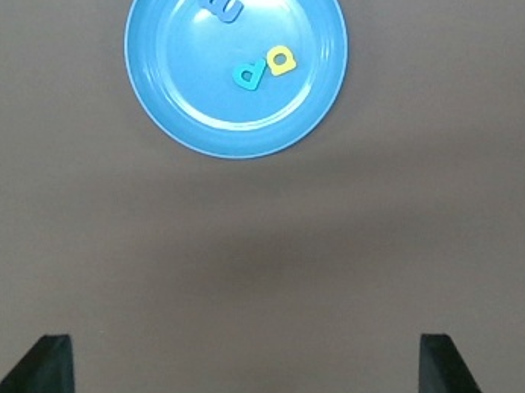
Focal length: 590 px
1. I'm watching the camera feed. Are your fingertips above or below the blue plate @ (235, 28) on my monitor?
below
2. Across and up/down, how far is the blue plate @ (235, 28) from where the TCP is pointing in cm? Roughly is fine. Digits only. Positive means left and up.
(4, 12)
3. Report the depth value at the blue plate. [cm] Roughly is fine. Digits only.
54
